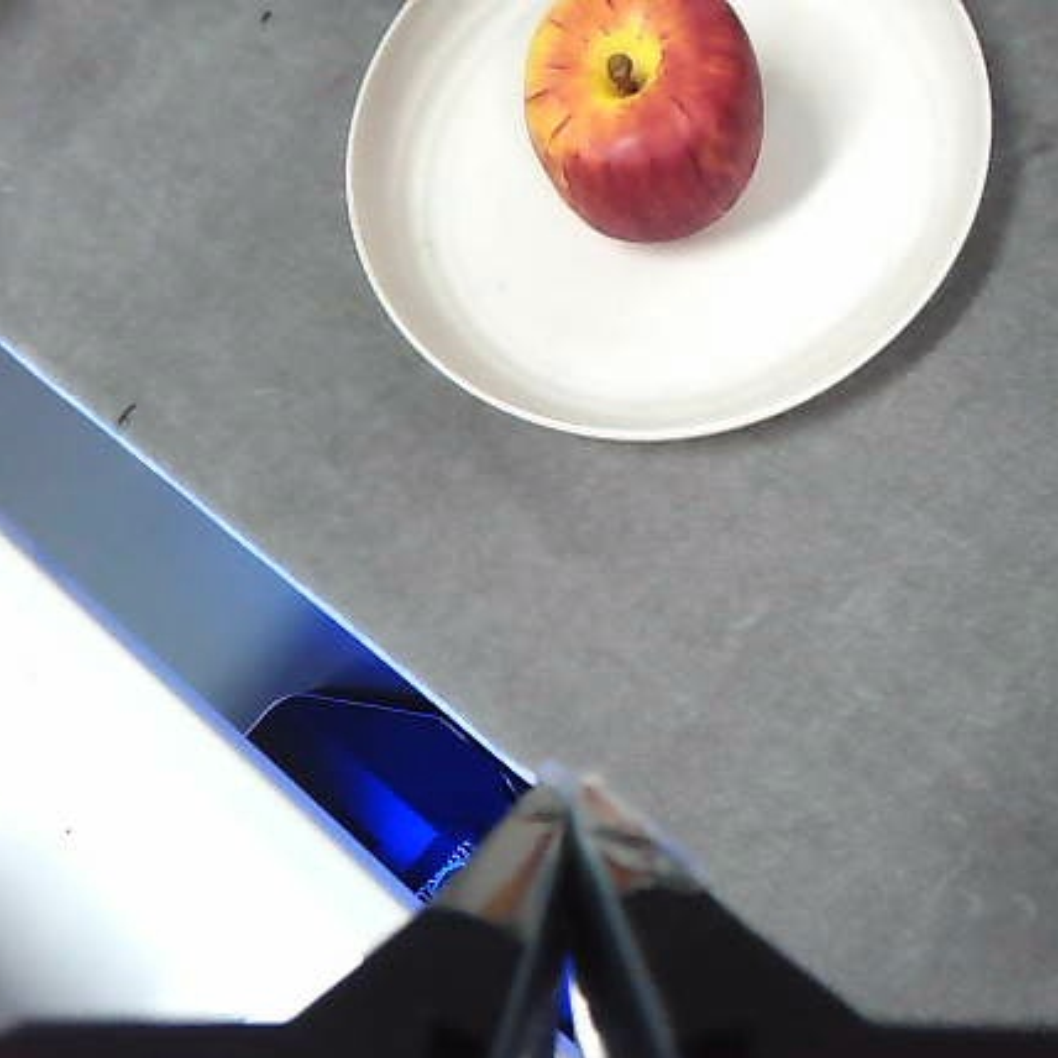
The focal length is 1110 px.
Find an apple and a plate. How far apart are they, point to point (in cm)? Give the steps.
Apple: at (643, 112), depth ≈ 30.6 cm
Plate: at (505, 275), depth ≈ 36.9 cm
Offset in the image plane ≈ 4.9 cm
Depth offset = 36.9 - 30.6 = 6.3 cm
Straight-line distance = √(offset in the image plane² + depth offset²) = √(4.9² + 6.3²) = 8.0 cm
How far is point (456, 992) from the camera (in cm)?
8.3
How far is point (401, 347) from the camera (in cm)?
37.6
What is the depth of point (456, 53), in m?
0.381
